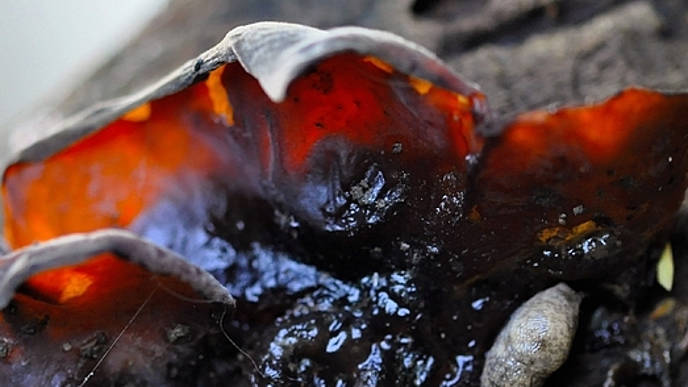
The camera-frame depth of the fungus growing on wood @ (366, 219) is 8.8 cm.
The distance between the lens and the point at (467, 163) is 8.6 cm.
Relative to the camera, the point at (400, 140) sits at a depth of 8.6 cm.
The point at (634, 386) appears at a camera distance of 9.5 cm.
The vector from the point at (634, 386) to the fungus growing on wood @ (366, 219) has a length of 2.4 cm.
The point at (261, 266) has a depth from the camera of 9.4 cm.
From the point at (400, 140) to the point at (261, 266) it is 1.4 cm.
